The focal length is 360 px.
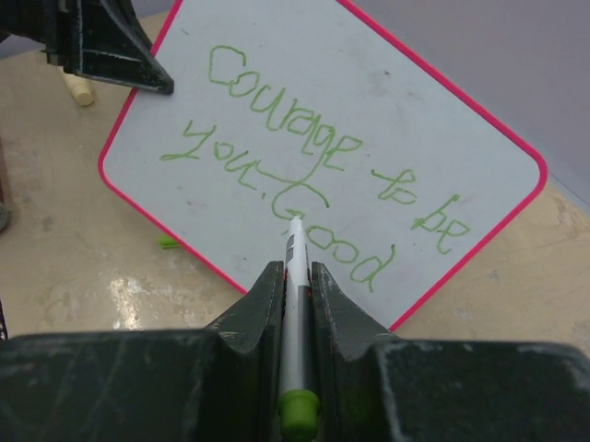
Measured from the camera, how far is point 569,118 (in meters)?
0.490

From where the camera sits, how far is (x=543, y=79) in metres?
0.495

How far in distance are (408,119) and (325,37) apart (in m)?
0.098

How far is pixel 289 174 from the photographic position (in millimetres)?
344

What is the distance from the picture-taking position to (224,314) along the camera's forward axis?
9.2cm

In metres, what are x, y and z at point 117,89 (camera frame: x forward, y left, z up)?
(0.605, 0.311, 0.231)

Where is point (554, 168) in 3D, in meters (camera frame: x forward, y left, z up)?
(0.536, -0.377, 0.087)

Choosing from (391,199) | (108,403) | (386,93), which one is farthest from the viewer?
(391,199)

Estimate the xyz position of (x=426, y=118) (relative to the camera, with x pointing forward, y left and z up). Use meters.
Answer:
(0.302, -0.104, 0.091)

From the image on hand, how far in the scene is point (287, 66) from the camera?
0.316 metres

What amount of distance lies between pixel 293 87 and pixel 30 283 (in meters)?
0.387

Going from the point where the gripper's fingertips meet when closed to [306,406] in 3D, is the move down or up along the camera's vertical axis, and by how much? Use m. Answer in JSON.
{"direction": "down", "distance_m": 0.023}

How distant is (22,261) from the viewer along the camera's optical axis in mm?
444

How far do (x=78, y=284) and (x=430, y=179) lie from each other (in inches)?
16.21

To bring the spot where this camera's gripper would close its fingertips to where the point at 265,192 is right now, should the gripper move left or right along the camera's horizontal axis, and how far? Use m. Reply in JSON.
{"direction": "left", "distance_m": 0.035}

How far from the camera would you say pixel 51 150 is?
0.536m

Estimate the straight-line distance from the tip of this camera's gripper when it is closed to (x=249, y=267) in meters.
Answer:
0.238

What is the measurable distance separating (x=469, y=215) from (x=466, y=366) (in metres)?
0.313

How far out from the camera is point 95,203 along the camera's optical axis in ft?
1.606

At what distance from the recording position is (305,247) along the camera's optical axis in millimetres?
170

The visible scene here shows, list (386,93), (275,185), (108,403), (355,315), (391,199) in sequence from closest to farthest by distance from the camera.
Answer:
(108,403), (355,315), (386,93), (391,199), (275,185)

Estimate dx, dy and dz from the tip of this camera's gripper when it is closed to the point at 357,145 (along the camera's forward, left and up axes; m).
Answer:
(0.172, -0.050, 0.091)

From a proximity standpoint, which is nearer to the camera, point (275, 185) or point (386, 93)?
point (386, 93)

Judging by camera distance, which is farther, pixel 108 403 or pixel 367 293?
pixel 367 293

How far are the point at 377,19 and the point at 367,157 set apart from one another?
0.534 m

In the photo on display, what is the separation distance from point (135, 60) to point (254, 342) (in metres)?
0.338

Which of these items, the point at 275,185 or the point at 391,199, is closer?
the point at 391,199
